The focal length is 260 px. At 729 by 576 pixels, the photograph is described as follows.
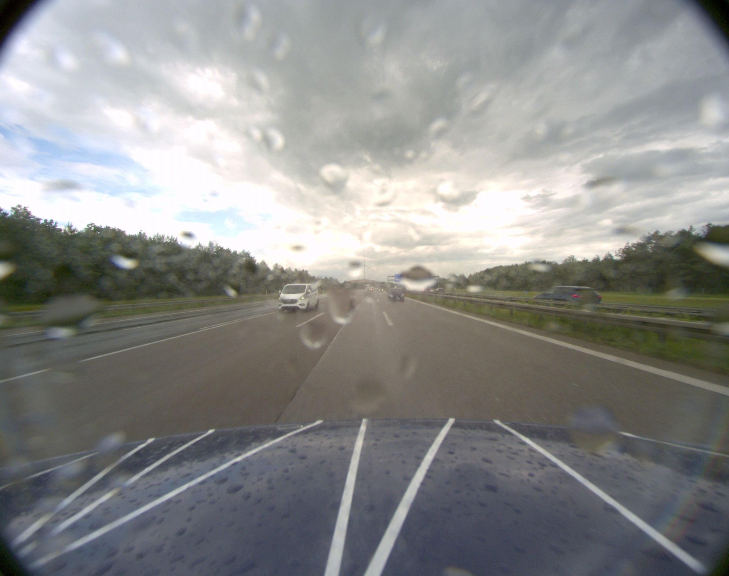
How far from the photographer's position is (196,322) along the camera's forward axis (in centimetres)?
1363

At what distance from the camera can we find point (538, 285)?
260 ft

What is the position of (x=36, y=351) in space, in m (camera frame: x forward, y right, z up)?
(7.65, -9.85, -1.82)

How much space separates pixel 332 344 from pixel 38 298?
1159 inches

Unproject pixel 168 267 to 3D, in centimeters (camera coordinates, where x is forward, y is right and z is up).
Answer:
(3424, -2637, 316)

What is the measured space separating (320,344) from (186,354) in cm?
358

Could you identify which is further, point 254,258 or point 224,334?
point 254,258

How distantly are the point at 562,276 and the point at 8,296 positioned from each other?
322 feet

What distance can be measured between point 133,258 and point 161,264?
8.92 ft

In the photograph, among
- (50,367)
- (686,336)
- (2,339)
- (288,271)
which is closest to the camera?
(686,336)

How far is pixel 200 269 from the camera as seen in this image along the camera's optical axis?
1596 inches

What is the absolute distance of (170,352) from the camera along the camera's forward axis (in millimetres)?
7241

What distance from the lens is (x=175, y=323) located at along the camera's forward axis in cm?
1368

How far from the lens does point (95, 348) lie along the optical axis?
7953mm

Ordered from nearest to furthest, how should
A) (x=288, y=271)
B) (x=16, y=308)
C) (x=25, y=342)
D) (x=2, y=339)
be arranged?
(x=25, y=342), (x=2, y=339), (x=16, y=308), (x=288, y=271)

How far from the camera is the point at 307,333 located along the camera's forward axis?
9553 millimetres

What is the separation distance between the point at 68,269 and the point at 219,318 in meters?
20.8

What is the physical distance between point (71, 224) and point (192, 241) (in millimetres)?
15217

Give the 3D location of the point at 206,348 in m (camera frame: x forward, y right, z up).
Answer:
(7.53, -4.69, -1.68)

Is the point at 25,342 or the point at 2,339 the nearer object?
the point at 25,342

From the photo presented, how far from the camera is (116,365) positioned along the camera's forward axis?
6.03 metres

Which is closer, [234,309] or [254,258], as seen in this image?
[234,309]

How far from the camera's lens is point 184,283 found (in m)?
36.8
